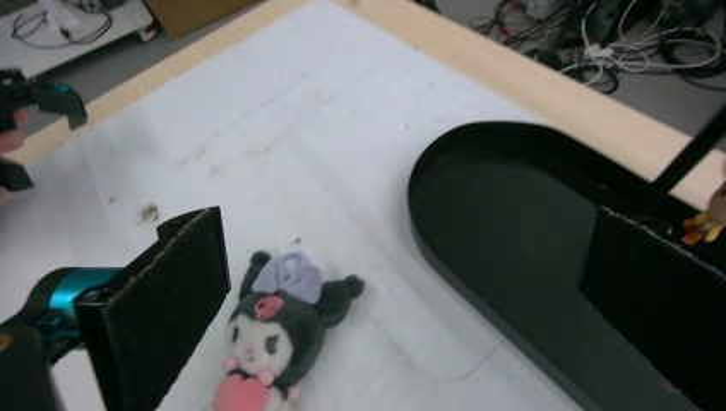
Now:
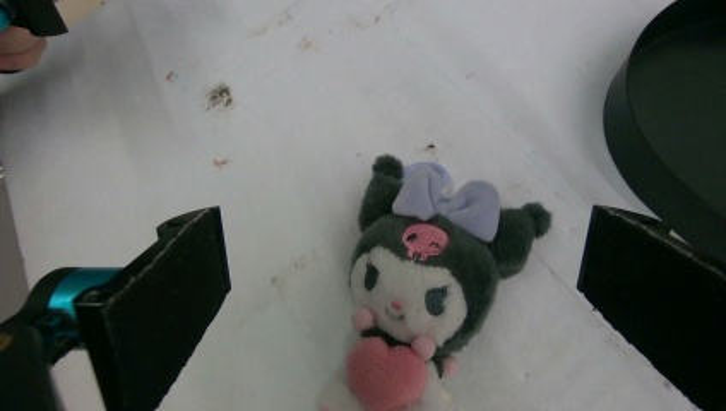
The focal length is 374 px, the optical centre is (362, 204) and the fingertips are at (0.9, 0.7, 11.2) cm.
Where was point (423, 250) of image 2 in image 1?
[266, 313]
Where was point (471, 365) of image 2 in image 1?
[318, 391]
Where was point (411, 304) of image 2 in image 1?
[256, 349]
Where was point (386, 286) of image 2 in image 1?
[242, 339]
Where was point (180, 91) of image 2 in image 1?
[119, 212]
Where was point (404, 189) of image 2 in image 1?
[261, 274]
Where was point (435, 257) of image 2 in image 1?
[272, 317]
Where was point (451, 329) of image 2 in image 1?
[281, 363]
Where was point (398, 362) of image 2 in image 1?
[246, 388]
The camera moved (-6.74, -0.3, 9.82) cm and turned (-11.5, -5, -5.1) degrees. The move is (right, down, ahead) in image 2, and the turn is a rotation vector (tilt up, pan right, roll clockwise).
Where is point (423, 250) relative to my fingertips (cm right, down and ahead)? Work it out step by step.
Same point in image 1: (266, 313)
Lens distortion: small
With the camera's turn undone = (266, 313) rotated by (11.5, 5, 5.1) degrees = (297, 227)
Disparity in x = 297 - 423 = -126 px
Pixels from centre = 297 - 362 = -65 px
Depth = (focal length * move right - pixels from centre * move ahead) / disparity = (374 * (-6.74) - (-65) * 9.82) / (-126) = (-2520.76 - (-638.3)) / (-126) = -1882.46 / (-126) = 14.9 cm
Right of the camera = (x - centre x) * depth / focal length = (423 - 362) * 14.9 / 374 = 2.4 cm
Down from the camera = (y - centre y) * depth / focal length = (250 - 204) * 14.9 / 374 = 1.8 cm
Offset = (right, down, depth) - fingertips = (2.4, 1.8, 14.9) - (0.9, 0.7, 11.2) = (1.5, 1.1, 3.7) cm
Between the fingers? no
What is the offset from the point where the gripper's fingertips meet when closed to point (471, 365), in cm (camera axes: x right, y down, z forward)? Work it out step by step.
Same point in image 1: (318, 391)
Lens distortion: small
With the camera's turn undone = (318, 391) rotated by (11.5, 5, 5.1) degrees = (341, 301)
Disparity in x = 341 - 471 = -130 px
Pixels from centre = 341 - 362 = -21 px
Depth = (focal length * move right - pixels from centre * move ahead) / disparity = (374 * (-6.74) - (-21) * 9.82) / (-130) = (-2520.76 - (-206.22)) / (-130) = -2314.54 / (-130) = 17.8 cm
Right of the camera = (x - centre x) * depth / focal length = (471 - 362) * 17.8 / 374 = 5.2 cm
Down from the camera = (y - centre y) * depth / focal length = (365 - 204) * 17.8 / 374 = 7.7 cm
Offset = (right, down, depth) - fingertips = (5.2, 7.7, 17.8) - (0.9, 0.7, 11.2) = (4.3, 7.0, 6.6) cm
Between the fingers? no
